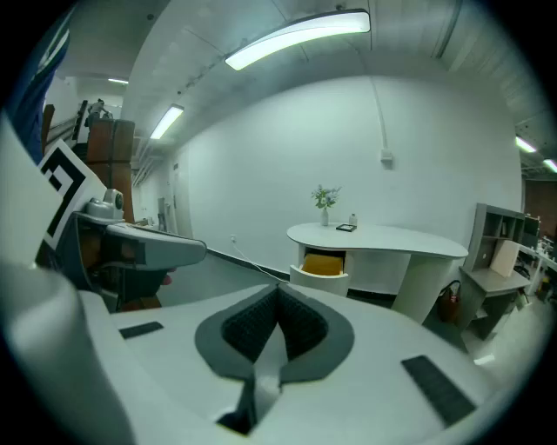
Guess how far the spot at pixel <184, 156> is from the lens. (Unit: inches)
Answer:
I'd estimate 88.3 inches.
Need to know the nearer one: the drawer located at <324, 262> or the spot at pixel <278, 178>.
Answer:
Should be the drawer located at <324, 262>.
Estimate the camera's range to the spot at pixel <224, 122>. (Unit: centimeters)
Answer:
Estimated at 156.8 centimeters.
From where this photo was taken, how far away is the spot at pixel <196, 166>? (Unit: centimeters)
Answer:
It's roughly 205.5 centimeters from the lens.
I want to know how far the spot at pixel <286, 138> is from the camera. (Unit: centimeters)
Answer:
Roughly 120.2 centimeters.
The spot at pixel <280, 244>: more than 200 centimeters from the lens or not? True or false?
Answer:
false
